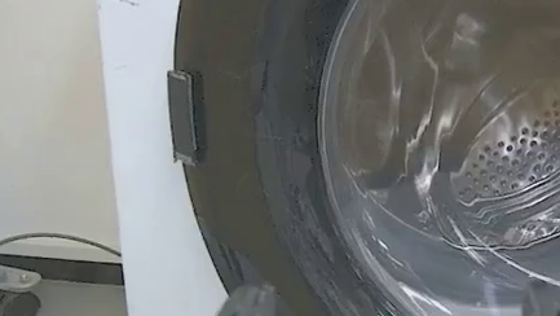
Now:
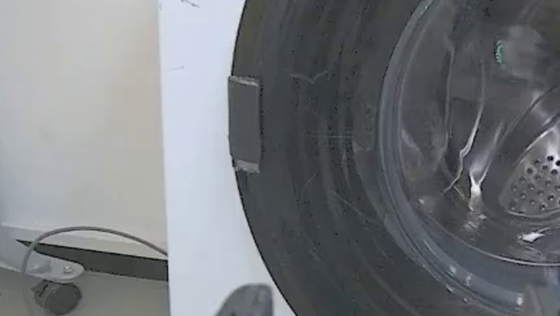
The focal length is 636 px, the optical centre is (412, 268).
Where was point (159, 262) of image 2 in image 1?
[115, 266]
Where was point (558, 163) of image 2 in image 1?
[508, 149]
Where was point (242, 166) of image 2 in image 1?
[186, 162]
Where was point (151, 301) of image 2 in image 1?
[110, 306]
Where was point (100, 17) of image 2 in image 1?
[42, 20]
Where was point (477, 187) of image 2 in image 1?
[429, 176]
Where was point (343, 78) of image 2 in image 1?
[283, 71]
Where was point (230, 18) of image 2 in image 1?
[168, 15]
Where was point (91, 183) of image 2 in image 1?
[43, 189]
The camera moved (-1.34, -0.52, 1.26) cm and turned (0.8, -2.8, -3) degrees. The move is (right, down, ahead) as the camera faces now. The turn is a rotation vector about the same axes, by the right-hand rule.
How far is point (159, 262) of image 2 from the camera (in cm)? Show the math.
Match in image 1: (115, 266)
Lens distortion: small
Corrected for the turn = (115, 266) rotated by (-0.8, 2.8, 3) degrees = (152, 260)
Disparity in x = 152 - 159 = -7 px, too small to triangulate
Depth ≈ 111.8 cm
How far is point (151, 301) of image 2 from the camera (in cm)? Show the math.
Match in image 1: (110, 306)
Lens distortion: small
Corrected for the turn = (110, 306) rotated by (-0.8, 2.8, 3) degrees = (145, 299)
Disparity in x = 145 - 151 = -6 px, too small to triangulate
Depth ≈ 107.0 cm
